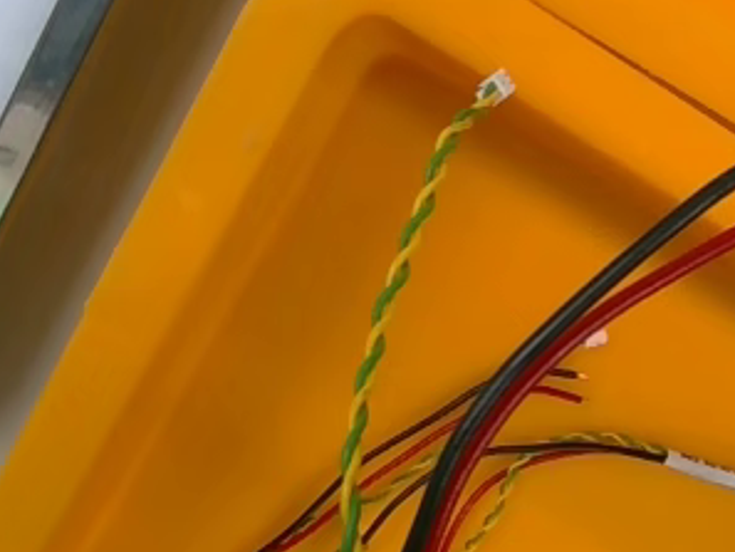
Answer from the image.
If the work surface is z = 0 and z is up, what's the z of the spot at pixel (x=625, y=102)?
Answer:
~65 millimeters
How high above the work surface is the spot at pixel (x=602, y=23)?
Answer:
~64 millimeters
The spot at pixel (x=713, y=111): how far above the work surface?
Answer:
~63 millimeters
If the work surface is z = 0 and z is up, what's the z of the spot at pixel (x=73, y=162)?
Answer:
~0 millimeters
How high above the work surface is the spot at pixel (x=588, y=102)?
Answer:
~65 millimeters
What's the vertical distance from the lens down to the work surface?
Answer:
~247 millimeters
